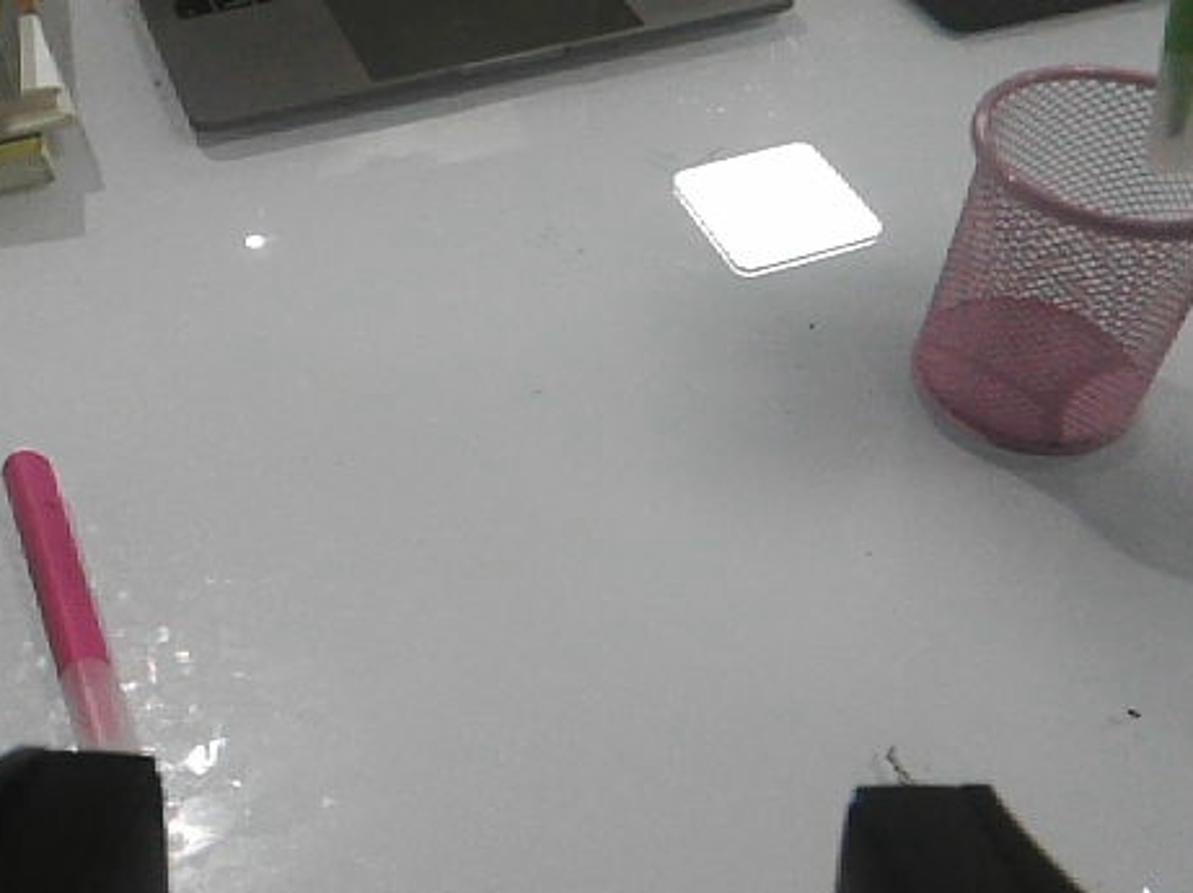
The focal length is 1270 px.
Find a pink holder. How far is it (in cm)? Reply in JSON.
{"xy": [1085, 247], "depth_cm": 37.7}
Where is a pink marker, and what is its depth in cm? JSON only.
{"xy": [102, 726], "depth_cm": 36.8}
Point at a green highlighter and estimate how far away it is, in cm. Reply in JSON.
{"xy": [1178, 143], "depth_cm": 36.1}
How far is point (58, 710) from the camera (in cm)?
37.9
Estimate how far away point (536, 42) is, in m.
0.60
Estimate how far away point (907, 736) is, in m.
0.37
